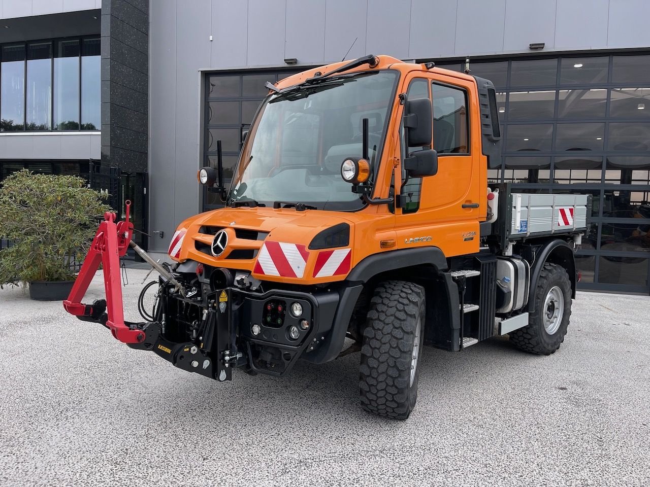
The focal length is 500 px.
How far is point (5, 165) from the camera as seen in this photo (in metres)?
15.5

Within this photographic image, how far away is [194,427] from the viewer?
3.47 meters

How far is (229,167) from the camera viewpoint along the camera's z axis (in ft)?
38.9

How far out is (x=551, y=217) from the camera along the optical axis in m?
5.46

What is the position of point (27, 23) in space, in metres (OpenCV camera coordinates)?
(-7.85, -5.83, 13.26)

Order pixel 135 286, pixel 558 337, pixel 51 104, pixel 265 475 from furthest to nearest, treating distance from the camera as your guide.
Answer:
1. pixel 51 104
2. pixel 135 286
3. pixel 558 337
4. pixel 265 475

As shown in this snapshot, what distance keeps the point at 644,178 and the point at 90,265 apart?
33.5ft

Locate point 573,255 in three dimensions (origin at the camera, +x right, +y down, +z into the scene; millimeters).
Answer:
(2944, 147, 5945)

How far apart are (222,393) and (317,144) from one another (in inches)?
84.2

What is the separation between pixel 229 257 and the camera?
11.0 feet

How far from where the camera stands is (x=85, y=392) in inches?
162

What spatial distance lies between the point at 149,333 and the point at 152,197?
970 centimetres

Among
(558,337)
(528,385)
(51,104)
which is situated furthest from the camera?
(51,104)

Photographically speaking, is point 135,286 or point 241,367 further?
point 135,286

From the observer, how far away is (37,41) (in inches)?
588

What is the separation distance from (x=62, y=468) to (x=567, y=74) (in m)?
10.7

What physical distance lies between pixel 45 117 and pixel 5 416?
13.8m

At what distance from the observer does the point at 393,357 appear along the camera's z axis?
3.41 m

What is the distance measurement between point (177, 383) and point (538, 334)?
3.65 m

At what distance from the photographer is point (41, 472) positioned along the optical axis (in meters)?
2.88

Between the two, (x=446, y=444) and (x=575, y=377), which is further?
(x=575, y=377)

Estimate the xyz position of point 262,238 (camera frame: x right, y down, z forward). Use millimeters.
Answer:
(-406, -35, 3252)

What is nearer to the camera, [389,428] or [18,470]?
[18,470]
